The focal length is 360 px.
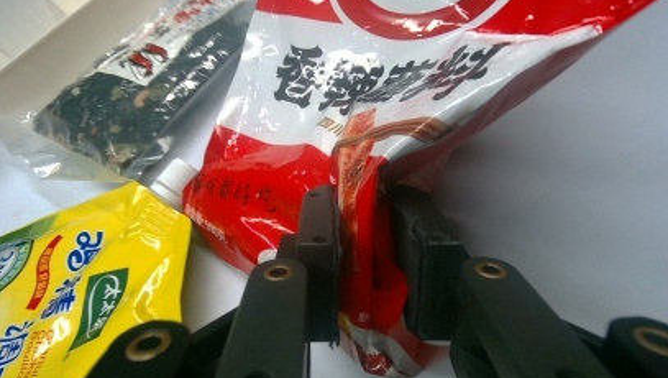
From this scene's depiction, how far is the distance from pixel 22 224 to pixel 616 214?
0.326 m

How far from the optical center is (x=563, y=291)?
0.109 m

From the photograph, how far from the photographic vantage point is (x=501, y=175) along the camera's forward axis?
0.139 meters

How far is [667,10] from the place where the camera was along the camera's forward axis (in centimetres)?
16.0

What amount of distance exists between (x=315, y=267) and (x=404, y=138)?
34 millimetres

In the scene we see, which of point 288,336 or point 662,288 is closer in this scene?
point 288,336

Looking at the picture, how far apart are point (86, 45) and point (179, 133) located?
180 mm

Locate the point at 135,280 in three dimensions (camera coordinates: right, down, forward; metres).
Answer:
(-0.085, 0.039, 0.151)

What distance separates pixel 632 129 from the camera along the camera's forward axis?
0.133 meters

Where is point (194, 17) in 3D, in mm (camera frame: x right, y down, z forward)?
(-107, -131, 271)

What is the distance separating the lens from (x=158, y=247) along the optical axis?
0.157 metres

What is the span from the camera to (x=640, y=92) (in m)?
0.140

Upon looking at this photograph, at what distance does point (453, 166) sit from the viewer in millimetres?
149

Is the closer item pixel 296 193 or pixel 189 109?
pixel 296 193

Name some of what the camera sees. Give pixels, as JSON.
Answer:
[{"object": "red pouch", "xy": [398, 97]}]

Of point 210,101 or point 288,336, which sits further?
point 210,101

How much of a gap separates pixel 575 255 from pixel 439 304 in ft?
0.223

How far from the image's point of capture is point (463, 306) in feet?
0.220
